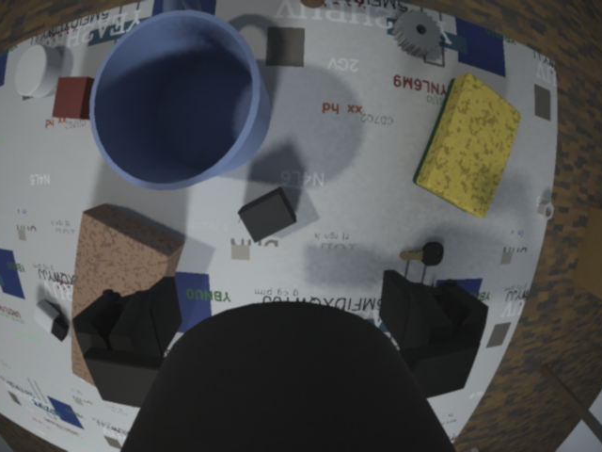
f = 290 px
The block located at (267, 215) has a depth from the camera of 0.18 meters.
By my estimate, the mug located at (179, 100) is 0.17 meters from the camera.
Measured from the camera, the sponge located at (468, 146) is 0.17 meters away.
The box located at (117, 263) appears at a camera distance of 0.17 meters.
Measured from the camera, the key located at (426, 254) is 0.21 meters away.
The camera depth at the gear located at (412, 38) is 0.16 meters.
Relative to the camera, the nut located at (547, 211) sits at a depth of 0.21 meters.
The camera is separated from the spot at (350, 147) by 0.19 meters.
